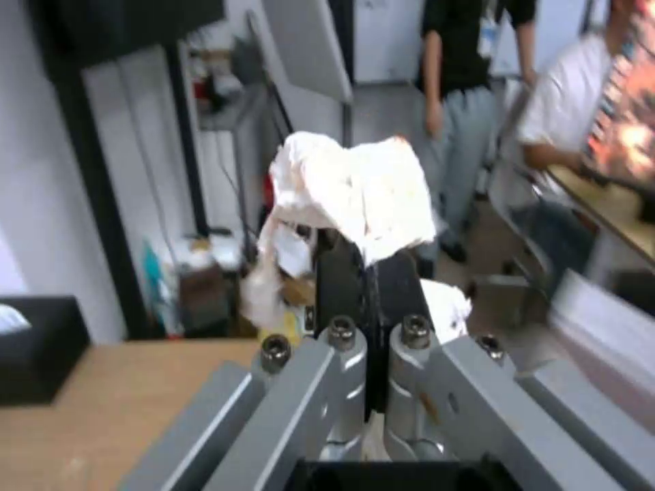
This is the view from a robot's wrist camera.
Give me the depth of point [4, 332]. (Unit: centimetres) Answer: 55.8 cm
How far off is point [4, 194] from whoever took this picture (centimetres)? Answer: 58.8 cm
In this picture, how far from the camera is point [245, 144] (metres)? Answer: 1.871 m
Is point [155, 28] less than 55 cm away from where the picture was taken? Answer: no
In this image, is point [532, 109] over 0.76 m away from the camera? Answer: yes
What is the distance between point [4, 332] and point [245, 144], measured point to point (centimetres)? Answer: 142.1 cm
